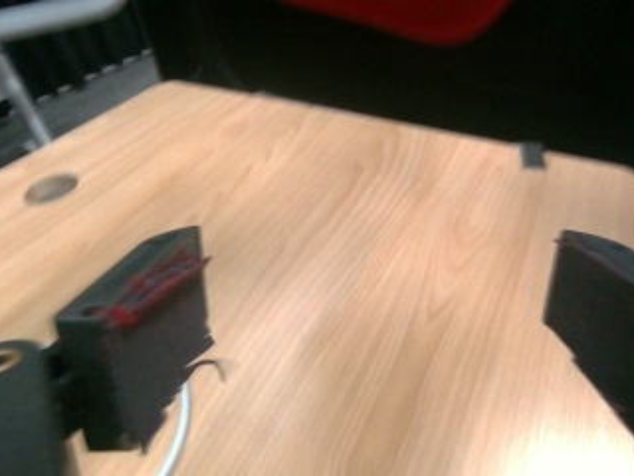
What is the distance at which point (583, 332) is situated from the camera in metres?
0.081

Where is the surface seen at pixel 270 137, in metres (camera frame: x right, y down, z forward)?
(-0.051, -0.111, 0.482)

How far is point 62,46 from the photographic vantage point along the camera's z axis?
2073 mm

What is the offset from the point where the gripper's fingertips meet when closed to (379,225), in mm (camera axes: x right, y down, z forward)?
(38, -18, 246)

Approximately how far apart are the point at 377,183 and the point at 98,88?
221.4cm

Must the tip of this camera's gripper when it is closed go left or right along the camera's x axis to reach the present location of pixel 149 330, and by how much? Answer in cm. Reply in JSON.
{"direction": "left", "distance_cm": 4.3}

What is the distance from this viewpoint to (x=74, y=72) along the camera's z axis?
7.069 ft

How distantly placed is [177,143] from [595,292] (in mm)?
475

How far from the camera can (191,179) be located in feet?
1.419

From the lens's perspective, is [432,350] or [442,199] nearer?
[432,350]

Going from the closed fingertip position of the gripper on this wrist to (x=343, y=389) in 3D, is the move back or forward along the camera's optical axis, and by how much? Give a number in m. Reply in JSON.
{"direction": "forward", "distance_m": 0.141}

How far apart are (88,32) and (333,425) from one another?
2479 millimetres

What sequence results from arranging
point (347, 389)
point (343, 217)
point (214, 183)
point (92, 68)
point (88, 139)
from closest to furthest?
point (347, 389) < point (343, 217) < point (214, 183) < point (88, 139) < point (92, 68)

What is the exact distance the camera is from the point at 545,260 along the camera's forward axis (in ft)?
1.036

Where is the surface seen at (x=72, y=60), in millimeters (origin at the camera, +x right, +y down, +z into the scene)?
(-1179, -857, 2121)

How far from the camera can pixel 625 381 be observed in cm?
7.1

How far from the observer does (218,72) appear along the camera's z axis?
58.96 inches

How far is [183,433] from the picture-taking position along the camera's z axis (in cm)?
24.1

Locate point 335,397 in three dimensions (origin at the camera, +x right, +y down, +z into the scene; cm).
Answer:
(1.1, 9.3, 25.1)

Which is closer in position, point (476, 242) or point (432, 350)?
point (432, 350)

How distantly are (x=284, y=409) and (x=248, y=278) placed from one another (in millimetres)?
109

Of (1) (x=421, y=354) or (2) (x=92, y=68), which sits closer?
(1) (x=421, y=354)

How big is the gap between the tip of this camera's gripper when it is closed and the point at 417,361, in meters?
0.172

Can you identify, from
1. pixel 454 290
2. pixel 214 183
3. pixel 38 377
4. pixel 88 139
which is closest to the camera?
pixel 38 377

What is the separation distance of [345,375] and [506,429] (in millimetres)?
94

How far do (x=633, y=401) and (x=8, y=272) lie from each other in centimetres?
41.2

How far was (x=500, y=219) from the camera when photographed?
0.353 m
